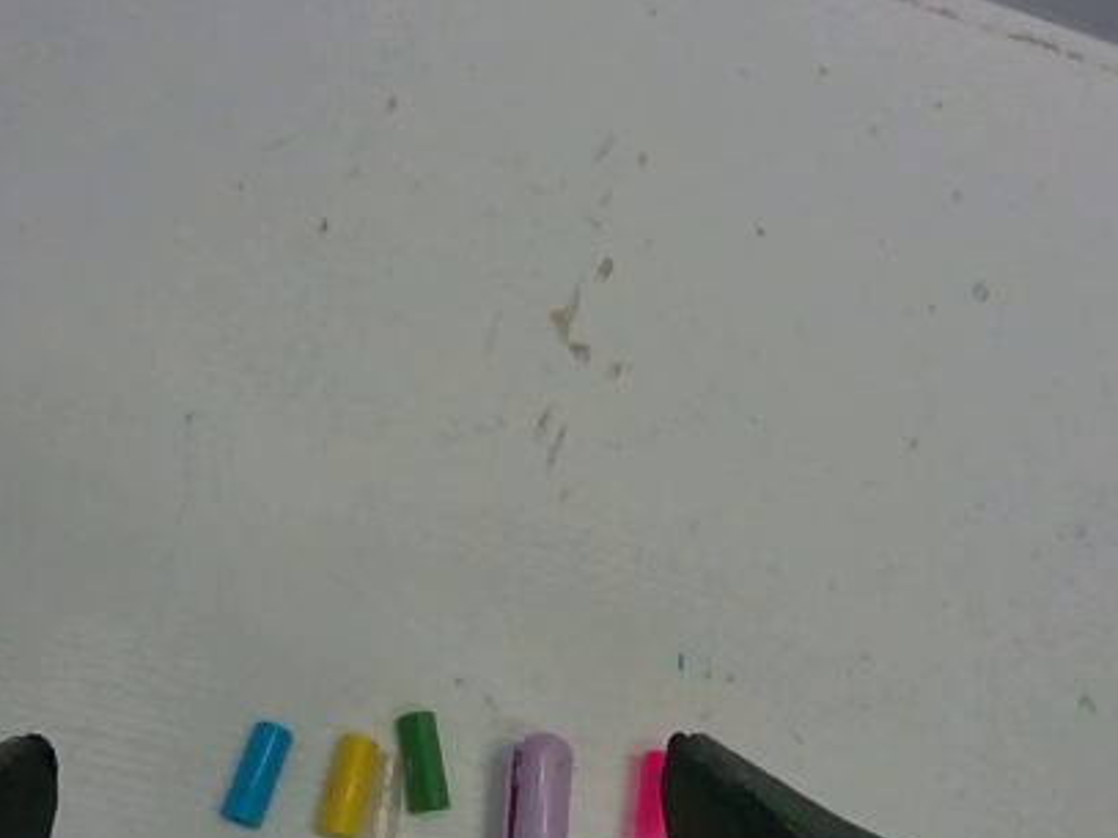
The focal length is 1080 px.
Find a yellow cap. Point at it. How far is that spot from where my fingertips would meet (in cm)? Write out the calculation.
Where the fingertips would meet: at (372, 754), depth: about 14.8 cm
Yellow cap: at (355, 754), depth: about 32.6 cm
Ahead = object depth - fingertip depth = 32.6 - 14.8 = 17.8 cm
Right of the fingertips: about -1.5 cm
Down from the fingertips: about 2.9 cm
Straight-line distance = sqrt(ahead^2 + right^2 + down^2) = sqrt(17.8^2 + (-1.5)^2 + 2.9^2) = 18.1 cm
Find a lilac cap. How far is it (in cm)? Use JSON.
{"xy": [539, 773], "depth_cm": 32.2}
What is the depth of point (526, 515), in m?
0.367
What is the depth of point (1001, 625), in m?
0.391
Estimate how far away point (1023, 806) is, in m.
0.371
